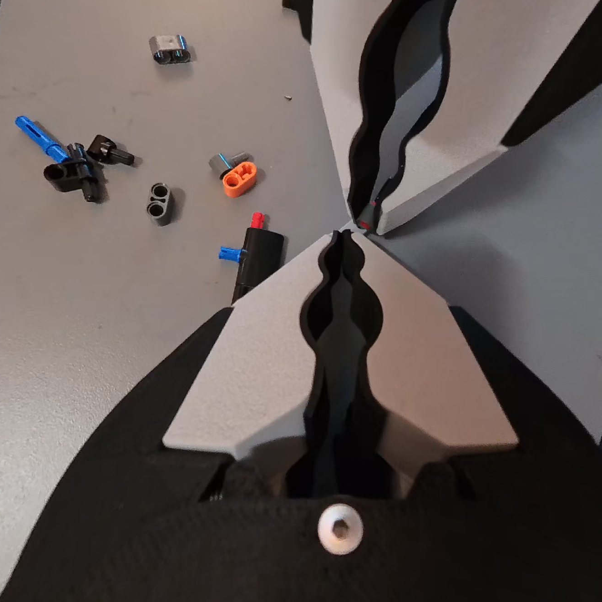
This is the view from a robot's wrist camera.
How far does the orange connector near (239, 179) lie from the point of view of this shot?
0.151m

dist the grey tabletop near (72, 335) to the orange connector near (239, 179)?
0.083m

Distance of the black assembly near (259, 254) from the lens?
0.146m

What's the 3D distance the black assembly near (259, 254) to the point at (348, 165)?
0.050m

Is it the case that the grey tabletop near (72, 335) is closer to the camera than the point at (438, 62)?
yes

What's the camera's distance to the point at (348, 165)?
0.119m

